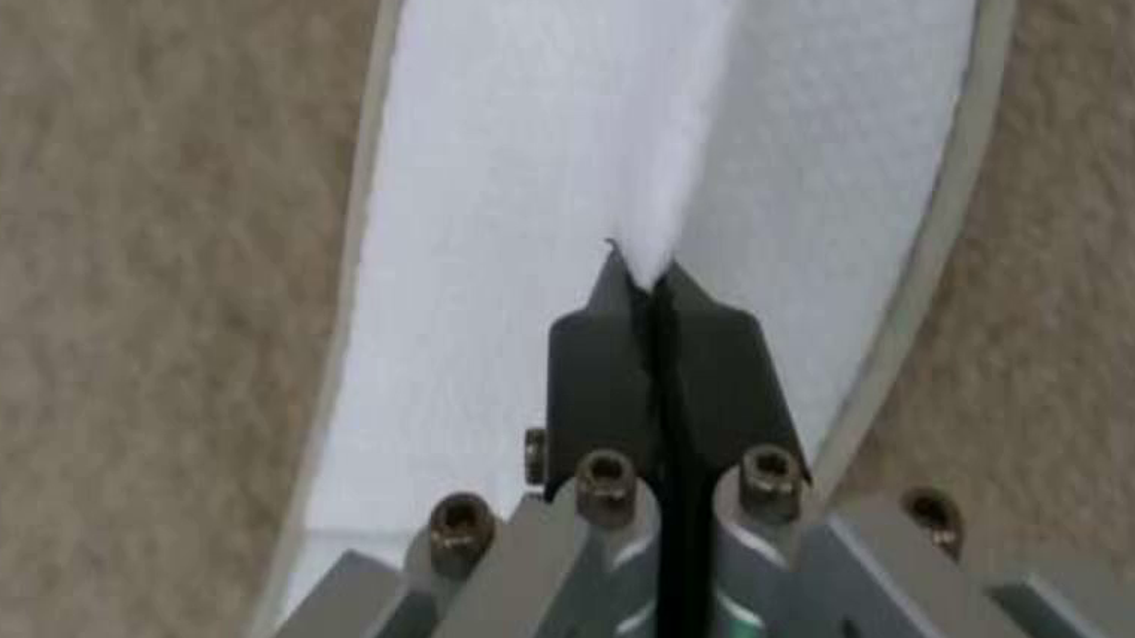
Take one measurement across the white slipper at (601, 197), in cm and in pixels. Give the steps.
True size ≈ 13.4 cm
Edge pixels: (357, 147), (940, 267)
Size in the image = sqrt((940 - 357)^2 + (267 - 147)^2) = 595 px
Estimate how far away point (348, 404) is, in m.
0.177
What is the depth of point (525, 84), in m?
0.160
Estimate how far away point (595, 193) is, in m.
0.153
